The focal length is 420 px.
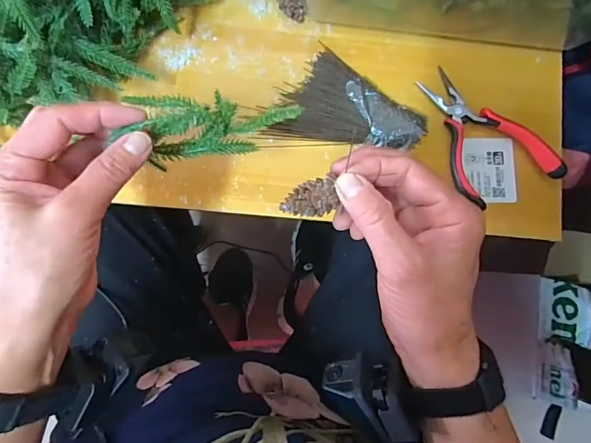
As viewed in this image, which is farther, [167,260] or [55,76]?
[167,260]

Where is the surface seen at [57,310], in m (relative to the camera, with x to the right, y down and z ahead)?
(-0.118, 0.044, 0.204)

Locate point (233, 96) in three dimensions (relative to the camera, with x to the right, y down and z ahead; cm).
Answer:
(-5.6, -11.3, 36.7)

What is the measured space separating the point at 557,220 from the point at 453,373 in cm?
23.9

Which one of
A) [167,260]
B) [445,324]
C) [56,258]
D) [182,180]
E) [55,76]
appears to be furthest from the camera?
[167,260]

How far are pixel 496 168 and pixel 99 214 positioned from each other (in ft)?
1.103

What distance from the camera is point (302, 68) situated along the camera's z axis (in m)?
0.373

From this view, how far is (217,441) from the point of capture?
28.9 cm

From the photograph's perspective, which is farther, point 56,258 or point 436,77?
point 436,77

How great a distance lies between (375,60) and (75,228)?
30.0 centimetres

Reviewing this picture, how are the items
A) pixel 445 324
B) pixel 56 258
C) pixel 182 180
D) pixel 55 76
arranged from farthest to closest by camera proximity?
pixel 182 180, pixel 55 76, pixel 445 324, pixel 56 258

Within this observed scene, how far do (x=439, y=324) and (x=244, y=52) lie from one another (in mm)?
283

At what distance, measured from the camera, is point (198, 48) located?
369 millimetres

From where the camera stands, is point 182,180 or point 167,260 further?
point 167,260

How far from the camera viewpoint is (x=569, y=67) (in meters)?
0.575

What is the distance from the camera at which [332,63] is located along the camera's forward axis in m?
0.373

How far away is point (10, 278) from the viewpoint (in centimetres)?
19.3

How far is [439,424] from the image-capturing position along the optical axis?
258 millimetres

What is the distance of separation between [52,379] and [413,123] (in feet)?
1.055

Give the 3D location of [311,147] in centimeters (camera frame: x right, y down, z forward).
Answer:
(1.3, -6.7, 37.2)

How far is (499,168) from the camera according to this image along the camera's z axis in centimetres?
38.6

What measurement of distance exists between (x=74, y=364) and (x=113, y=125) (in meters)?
0.144

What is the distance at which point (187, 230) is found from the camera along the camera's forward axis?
84.9 cm
